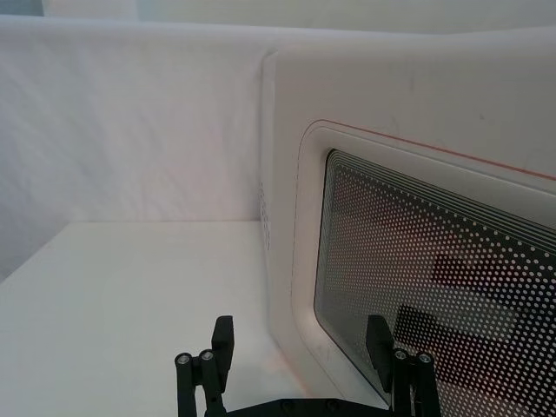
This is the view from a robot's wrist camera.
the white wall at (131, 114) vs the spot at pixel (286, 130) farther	white wall at (131, 114)
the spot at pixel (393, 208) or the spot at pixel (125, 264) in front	spot at pixel (393, 208)
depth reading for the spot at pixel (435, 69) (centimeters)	12.3
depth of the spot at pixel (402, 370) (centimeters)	14.9
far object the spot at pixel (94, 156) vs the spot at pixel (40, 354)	spot at pixel (94, 156)
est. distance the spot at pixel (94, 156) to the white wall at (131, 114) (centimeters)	9.0
